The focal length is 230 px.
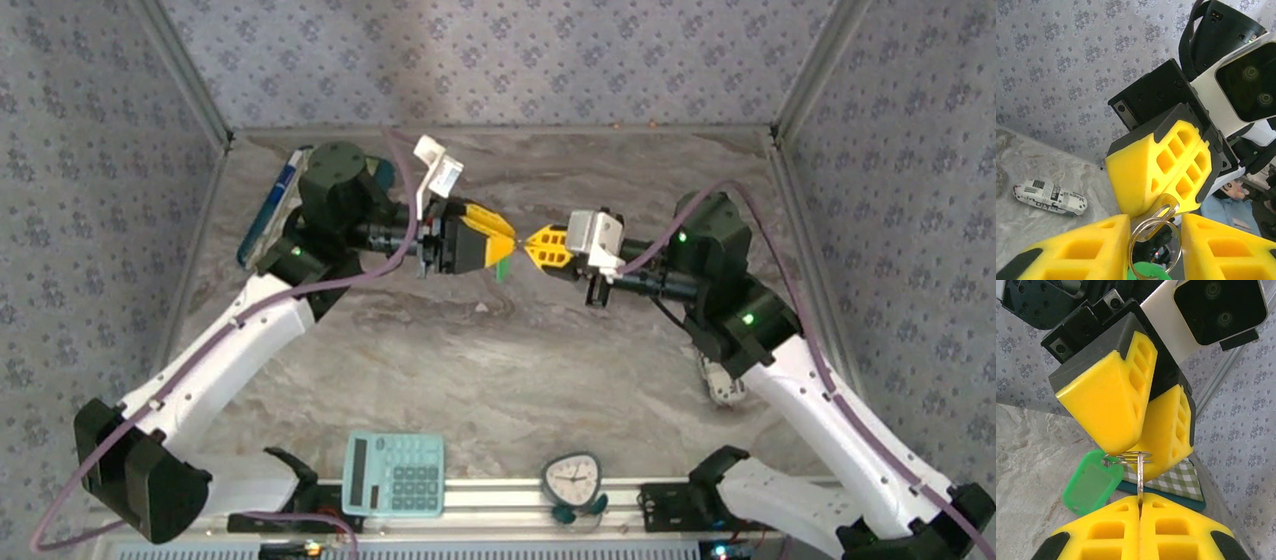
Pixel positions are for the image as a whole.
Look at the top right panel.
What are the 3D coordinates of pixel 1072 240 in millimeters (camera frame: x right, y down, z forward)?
(-19, 31, 71)

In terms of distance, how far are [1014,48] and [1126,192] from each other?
2.199 feet

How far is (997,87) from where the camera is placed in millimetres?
687

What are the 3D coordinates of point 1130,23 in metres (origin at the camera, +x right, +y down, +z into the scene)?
(-0.014, -0.308, 0.603)

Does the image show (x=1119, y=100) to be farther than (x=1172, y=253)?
No

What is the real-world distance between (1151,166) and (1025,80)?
67.9cm

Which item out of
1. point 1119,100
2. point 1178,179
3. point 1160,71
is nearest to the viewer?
point 1178,179

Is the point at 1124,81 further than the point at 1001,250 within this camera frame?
Yes

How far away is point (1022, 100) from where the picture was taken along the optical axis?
2.319 feet

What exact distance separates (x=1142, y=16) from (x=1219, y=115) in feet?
1.748

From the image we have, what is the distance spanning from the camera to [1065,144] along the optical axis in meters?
0.783

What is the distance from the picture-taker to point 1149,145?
113 millimetres

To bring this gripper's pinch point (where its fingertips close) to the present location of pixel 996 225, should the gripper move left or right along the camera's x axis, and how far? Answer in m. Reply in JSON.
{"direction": "left", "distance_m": 0.274}

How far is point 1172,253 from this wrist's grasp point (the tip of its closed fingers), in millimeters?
579

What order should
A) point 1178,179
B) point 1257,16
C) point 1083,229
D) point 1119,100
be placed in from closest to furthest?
point 1083,229 < point 1178,179 < point 1119,100 < point 1257,16

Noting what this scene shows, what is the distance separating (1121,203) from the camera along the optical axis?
0.111 meters

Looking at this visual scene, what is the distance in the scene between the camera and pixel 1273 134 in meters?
0.428

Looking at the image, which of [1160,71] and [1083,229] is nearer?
[1083,229]

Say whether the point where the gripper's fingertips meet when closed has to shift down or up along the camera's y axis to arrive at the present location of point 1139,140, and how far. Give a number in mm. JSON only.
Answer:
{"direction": "up", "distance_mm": 35}

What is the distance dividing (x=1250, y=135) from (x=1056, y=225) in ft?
1.457

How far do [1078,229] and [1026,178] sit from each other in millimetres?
557

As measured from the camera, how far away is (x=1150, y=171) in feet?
0.358

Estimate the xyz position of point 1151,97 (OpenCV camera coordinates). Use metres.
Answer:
(0.011, -0.030, 0.165)

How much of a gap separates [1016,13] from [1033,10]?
42 mm

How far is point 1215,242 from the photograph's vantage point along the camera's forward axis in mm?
68

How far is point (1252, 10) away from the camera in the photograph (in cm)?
58.7

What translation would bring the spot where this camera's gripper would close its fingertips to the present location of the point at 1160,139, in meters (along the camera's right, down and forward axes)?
(0.005, -0.035, 0.026)
